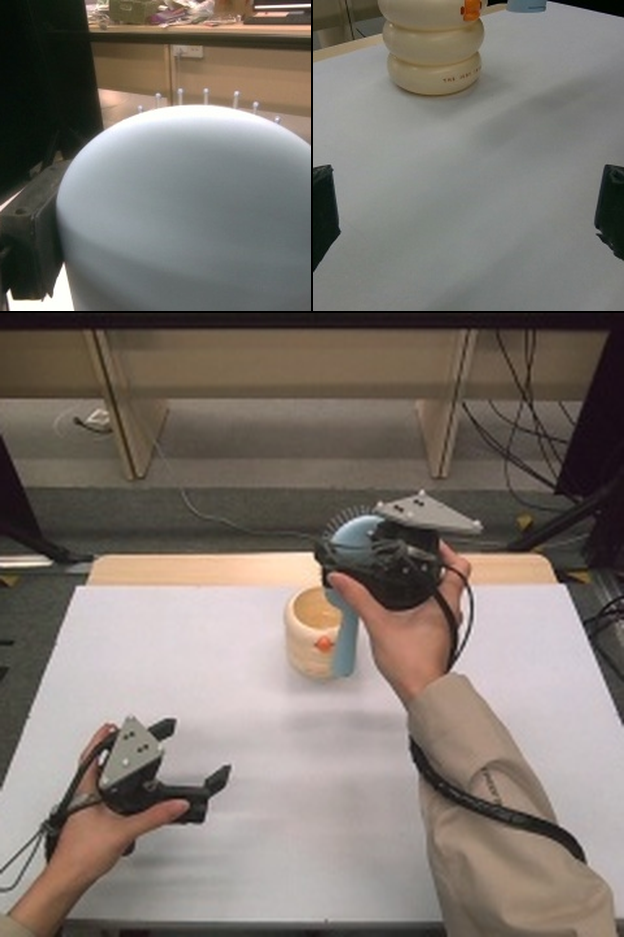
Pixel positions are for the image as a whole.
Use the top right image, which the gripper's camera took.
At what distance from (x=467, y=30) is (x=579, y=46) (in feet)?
0.75

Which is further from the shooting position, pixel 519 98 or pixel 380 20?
pixel 380 20

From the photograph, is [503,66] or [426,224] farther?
[503,66]

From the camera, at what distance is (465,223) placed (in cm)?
18.2

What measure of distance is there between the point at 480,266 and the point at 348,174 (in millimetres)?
118

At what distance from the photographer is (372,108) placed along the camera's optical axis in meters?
0.28

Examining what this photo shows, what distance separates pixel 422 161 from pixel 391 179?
30 mm

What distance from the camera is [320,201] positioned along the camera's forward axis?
0.08 m

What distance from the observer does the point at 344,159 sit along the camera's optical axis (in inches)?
8.56

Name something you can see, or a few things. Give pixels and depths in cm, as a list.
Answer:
- cup [435, 52]: 25.7 cm

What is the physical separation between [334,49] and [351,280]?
0.38 meters

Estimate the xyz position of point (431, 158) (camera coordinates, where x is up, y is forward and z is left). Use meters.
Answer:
(-0.003, 0.225, 0.030)

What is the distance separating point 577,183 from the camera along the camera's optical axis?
0.21 m

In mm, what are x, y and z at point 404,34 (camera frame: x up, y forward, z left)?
(112, 254, 59)

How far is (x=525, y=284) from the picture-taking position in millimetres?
155

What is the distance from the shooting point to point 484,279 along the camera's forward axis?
0.15 metres

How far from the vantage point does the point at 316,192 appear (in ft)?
0.25

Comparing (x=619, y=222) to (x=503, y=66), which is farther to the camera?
(x=503, y=66)
